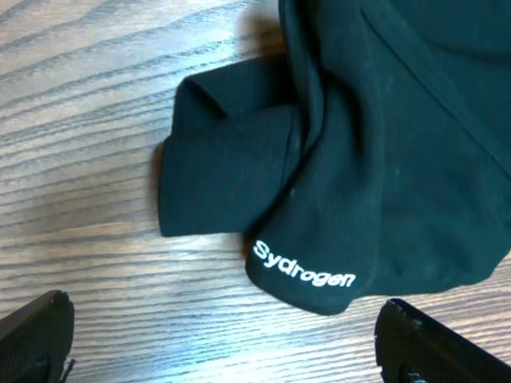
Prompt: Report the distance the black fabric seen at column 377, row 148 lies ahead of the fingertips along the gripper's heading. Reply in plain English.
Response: 75 mm in the pointing direction.

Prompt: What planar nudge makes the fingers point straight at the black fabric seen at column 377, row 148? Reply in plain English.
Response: Move 60 mm right and 12 mm up.

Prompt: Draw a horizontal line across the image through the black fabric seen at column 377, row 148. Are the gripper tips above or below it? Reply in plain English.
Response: In the image, the gripper tips are below the black fabric seen at column 377, row 148.

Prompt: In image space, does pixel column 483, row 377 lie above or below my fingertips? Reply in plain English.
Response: In the photo, pixel column 483, row 377 is below the fingertips.

